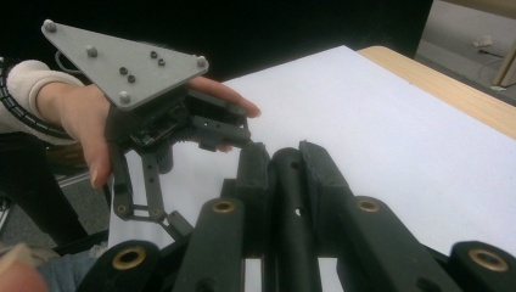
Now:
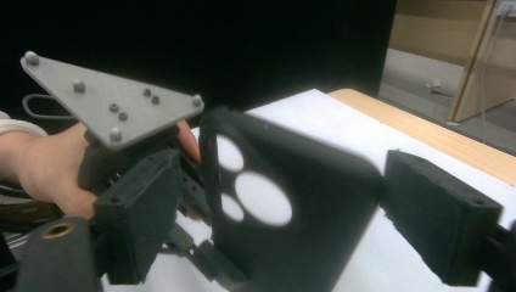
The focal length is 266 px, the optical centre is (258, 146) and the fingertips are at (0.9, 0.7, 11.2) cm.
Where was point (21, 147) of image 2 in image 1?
[60, 98]
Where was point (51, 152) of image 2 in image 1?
[84, 104]
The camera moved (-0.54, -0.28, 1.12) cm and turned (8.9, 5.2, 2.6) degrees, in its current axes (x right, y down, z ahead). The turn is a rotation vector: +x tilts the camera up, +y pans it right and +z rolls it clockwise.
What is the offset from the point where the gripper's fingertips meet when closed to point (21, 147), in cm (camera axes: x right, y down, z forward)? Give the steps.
Match in image 1: (60, 98)
Lens distortion: small
Without the rotation = (60, 98) rotated by (-8.9, -5.2, -2.6) degrees = (22, 148)
Disparity in x = 22 - 21 = 1 px, too small to triangulate
Depth by eye ≈ 19.1 cm
Right of the camera ≈ -17.2 cm
Down from the camera ≈ 0.1 cm
Offset = (right, down, depth) - fingertips = (-17.2, 0.1, 19.1) - (0.9, 0.7, 11.2) = (-18.1, -0.6, 7.9) cm
Is that point where the fingertips would close? no
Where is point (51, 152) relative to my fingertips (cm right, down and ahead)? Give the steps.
Match in image 1: (84, 104)
Lens distortion: small
Without the rotation = (84, 104) rotated by (-8.9, -5.2, -2.6) degrees = (48, 153)
Disparity in x = 48 - 51 = -3 px, too small to triangulate
Depth by eye ≈ 17.5 cm
Right of the camera ≈ -13.8 cm
Down from the camera ≈ 0.4 cm
Offset = (right, down, depth) - fingertips = (-13.8, 0.4, 17.5) - (0.9, 0.7, 11.2) = (-14.7, -0.3, 6.3) cm
Is that point where the fingertips would close? no
